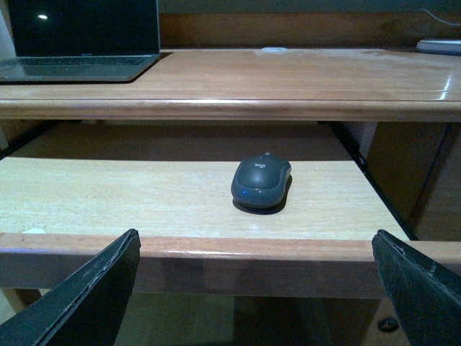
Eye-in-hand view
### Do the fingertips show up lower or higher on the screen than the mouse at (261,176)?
lower

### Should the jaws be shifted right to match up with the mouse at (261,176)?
yes

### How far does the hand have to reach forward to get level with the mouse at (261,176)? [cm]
roughly 16.8 cm

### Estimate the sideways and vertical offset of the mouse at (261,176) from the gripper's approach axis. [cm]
right by 2.2 cm / down by 7.2 cm

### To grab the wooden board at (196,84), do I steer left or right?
left

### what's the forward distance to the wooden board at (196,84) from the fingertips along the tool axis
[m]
roughly 0.351 m

